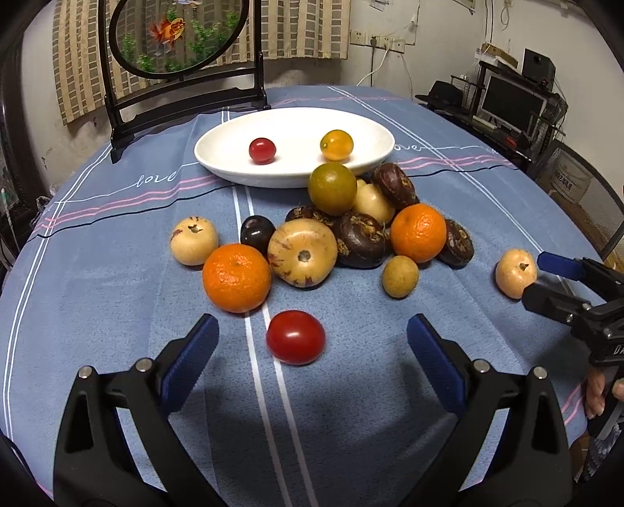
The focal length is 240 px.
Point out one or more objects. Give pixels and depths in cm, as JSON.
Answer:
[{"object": "small round red tomato", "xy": [295, 337], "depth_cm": 11.7}]

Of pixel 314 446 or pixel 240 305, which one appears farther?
pixel 240 305

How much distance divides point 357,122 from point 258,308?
0.319m

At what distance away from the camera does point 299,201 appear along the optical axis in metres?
0.231

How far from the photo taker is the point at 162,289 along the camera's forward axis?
0.154 metres

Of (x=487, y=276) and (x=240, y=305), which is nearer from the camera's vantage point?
(x=240, y=305)

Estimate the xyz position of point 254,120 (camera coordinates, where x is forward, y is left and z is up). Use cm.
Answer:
(34.8, 9.3, 20.9)

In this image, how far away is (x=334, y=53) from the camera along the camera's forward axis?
811 millimetres

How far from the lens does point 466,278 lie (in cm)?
16.9

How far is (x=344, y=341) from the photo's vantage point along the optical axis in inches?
5.38

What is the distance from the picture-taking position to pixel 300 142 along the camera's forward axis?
12.47 inches

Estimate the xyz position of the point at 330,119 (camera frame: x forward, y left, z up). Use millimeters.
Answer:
(357, -31, 212)

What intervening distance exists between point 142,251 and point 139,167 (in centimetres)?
21.4

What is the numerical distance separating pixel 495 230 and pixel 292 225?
8.71 inches

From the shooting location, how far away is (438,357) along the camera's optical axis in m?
0.075

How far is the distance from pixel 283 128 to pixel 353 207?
0.231 meters

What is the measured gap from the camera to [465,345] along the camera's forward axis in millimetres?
127
